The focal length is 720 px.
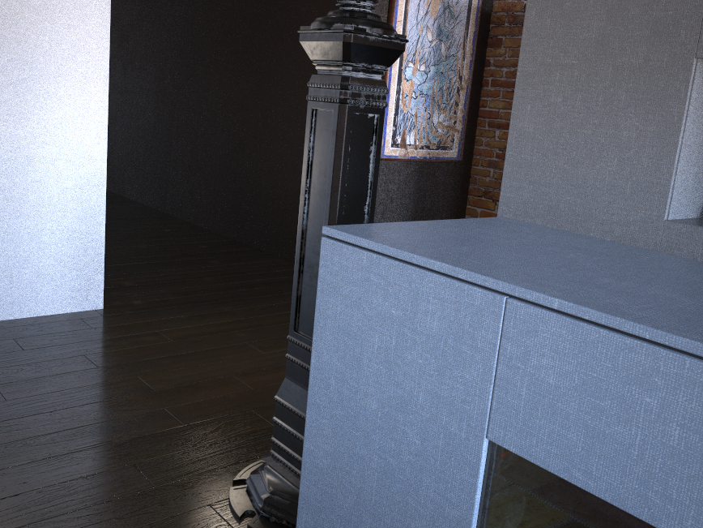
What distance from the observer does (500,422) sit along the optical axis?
1189mm

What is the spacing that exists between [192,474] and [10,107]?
1853 mm

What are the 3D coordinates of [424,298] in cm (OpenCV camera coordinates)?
(13, 6, 130)

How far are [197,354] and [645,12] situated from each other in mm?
2531

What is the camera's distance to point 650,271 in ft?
4.49

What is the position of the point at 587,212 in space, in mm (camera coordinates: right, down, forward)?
(1175, -259, 3597)

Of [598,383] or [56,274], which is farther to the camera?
[56,274]

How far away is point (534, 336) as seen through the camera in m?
1.13

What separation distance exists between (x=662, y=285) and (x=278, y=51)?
3968mm

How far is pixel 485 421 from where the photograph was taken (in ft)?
3.98

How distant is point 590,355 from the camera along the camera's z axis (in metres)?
1.05

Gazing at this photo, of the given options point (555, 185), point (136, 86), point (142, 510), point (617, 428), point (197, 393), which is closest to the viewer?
point (617, 428)

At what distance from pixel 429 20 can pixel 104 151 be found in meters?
2.17

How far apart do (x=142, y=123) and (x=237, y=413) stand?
4.58 metres

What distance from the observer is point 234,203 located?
5351 mm

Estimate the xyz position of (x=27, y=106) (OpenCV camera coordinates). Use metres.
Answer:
(-1.40, -0.68, 3.06)

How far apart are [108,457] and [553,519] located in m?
1.45

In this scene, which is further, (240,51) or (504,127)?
(240,51)

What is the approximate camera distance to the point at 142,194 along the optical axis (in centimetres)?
655

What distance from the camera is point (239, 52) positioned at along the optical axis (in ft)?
16.9

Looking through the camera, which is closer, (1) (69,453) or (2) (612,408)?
(2) (612,408)

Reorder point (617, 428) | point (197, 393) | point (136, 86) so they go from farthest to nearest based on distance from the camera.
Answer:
point (136, 86)
point (197, 393)
point (617, 428)

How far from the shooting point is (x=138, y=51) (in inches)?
252
